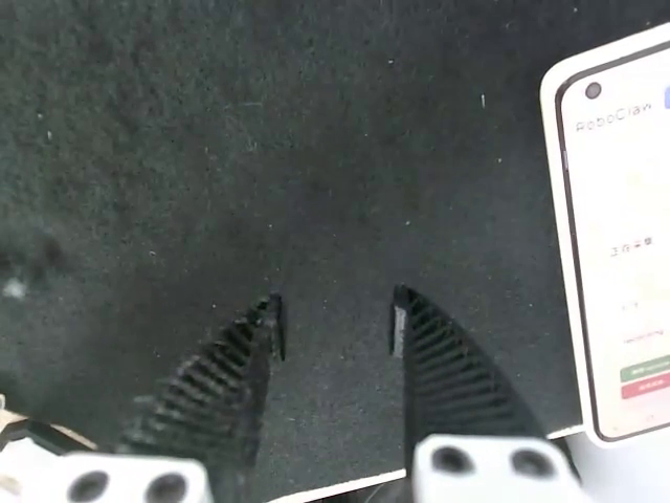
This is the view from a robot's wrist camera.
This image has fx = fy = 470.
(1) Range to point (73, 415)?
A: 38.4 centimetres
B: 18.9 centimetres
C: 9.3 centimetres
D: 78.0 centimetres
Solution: B
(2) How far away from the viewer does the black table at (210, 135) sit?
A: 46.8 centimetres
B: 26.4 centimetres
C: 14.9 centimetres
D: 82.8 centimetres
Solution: C
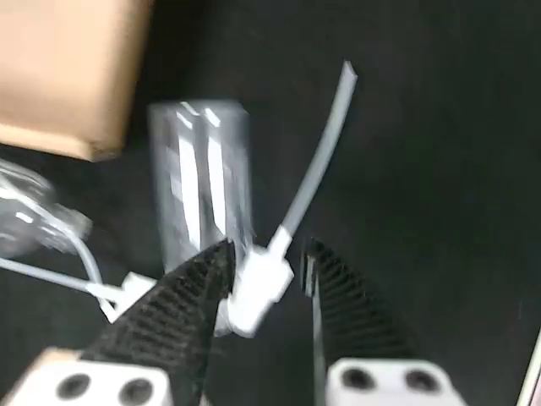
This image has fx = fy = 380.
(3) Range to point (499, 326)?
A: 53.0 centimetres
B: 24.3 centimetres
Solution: B
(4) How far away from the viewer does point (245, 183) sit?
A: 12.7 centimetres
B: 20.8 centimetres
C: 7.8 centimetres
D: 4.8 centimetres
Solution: B
